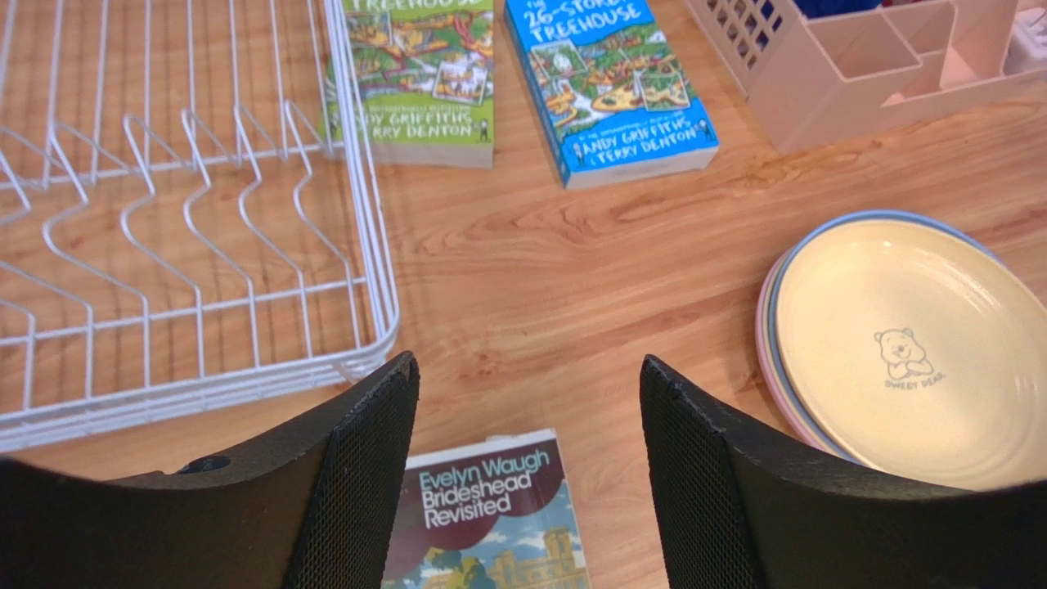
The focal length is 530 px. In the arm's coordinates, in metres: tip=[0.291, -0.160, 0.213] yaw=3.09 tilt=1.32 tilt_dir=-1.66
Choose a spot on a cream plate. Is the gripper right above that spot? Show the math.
Cream plate: pixel (910, 320)
Where the gripper would land: (488, 462)
Gap right in the image ≈ 0.320 m
Gap up in the image ≈ 0.113 m
Image right, in the arm's axes = (cos(yaw), sin(yaw)) = (cos(3.09), sin(3.09)) = (-0.999, 0.052)
Image up, in the arm's axes = (-sin(yaw), cos(yaw)) = (-0.052, -0.999)
Move = gap right × image right + gap up × image up = 0.320 × (-0.999, 0.052) + 0.113 × (-0.052, -0.999) = (-0.326, -0.096) m
Goal = tip + move = (0.291, -0.160) + (-0.326, -0.096) = (-0.035, -0.256) m
Length of the move = √((-0.326)² + (-0.096)²) = 0.340 m
Lined up (within 0.02 m)? 0.340 ≥ 0.02, so no
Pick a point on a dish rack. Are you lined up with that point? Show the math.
Dish rack: pixel (198, 287)
Where the gripper would land: (488, 462)
Gap right in the image ≈ -0.197 m
Gap up in the image ≈ 0.110 m
Image right, in the arm's axes = (cos(yaw), sin(yaw)) = (cos(3.09), sin(3.09)) = (-0.999, 0.052)
Image up, in the arm's axes = (-sin(yaw), cos(yaw)) = (-0.052, -0.999)
Move = gap right × image right + gap up × image up = -0.197 × (-0.999, 0.052) + 0.110 × (-0.052, -0.999) = (0.191, -0.120) m
Goal = tip + move = (0.291, -0.160) + (0.191, -0.120) = (0.482, -0.280) m
Length of the move = √(0.191² + (-0.120)²) = 0.226 m
Lined up (within 0.02 m)? 0.226 ≥ 0.02, so no
